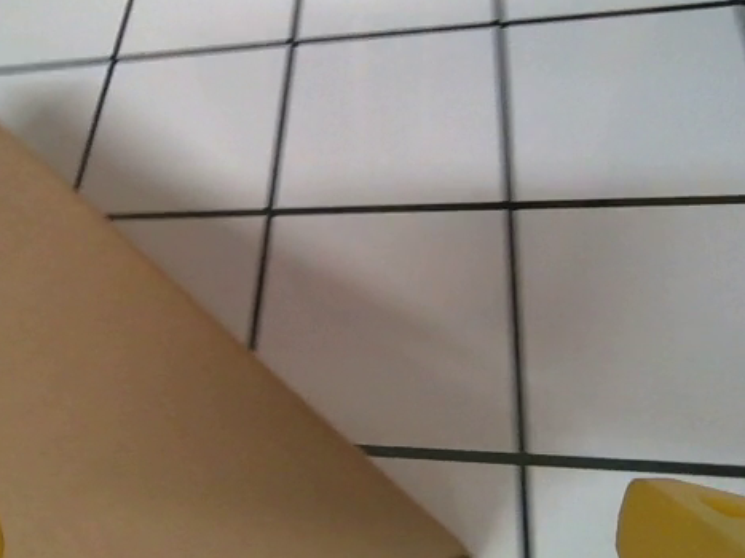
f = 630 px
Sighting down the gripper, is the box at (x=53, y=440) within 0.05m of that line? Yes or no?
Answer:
No.
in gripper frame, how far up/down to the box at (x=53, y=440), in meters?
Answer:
The gripper's vertical error to the box at (x=53, y=440), expressed in its own frame, is 0.058m down.
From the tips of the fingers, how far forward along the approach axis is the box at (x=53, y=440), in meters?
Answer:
Projected onto the approach axis, the distance from the fingertips to the box at (x=53, y=440) comes to 0.086m.
